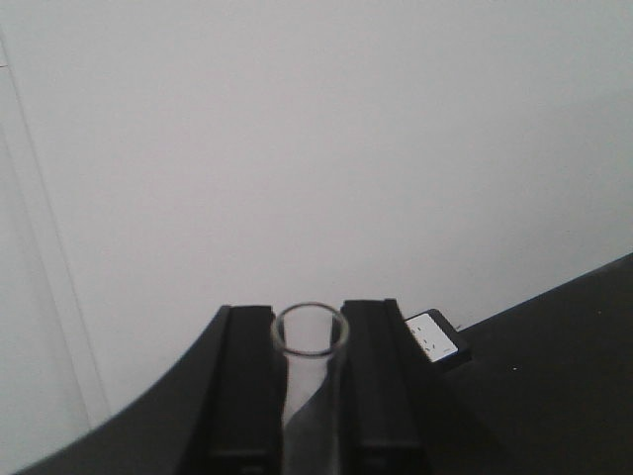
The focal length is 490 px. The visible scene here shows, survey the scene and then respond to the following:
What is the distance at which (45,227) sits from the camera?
600 millimetres

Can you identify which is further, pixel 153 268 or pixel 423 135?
pixel 423 135

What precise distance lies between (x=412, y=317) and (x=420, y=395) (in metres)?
0.820

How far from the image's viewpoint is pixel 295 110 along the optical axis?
2.405 ft

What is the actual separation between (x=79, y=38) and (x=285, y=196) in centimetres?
34.2

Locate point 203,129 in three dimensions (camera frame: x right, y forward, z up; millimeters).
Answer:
(-143, 676, 120)

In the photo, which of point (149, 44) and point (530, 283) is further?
point (530, 283)

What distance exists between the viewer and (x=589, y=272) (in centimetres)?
110.1

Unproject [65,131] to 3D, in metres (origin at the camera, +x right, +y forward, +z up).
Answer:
(-0.295, 0.600, 0.103)

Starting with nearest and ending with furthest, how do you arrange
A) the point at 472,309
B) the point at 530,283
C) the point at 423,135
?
the point at 423,135 < the point at 472,309 < the point at 530,283

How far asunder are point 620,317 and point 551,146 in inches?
13.74

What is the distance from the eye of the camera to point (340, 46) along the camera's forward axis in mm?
755

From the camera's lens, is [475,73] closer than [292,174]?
No

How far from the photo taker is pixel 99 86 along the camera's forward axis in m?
0.612

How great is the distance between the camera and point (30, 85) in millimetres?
578

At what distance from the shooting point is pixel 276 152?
0.728 metres

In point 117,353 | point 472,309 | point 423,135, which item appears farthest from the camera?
point 472,309

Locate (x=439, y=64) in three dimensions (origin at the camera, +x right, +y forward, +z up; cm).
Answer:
(23.1, 84.3, 26.0)

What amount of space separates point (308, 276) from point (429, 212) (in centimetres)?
26.1

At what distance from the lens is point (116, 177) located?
633 millimetres

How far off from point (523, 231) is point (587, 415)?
1.336 ft

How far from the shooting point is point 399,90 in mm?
812
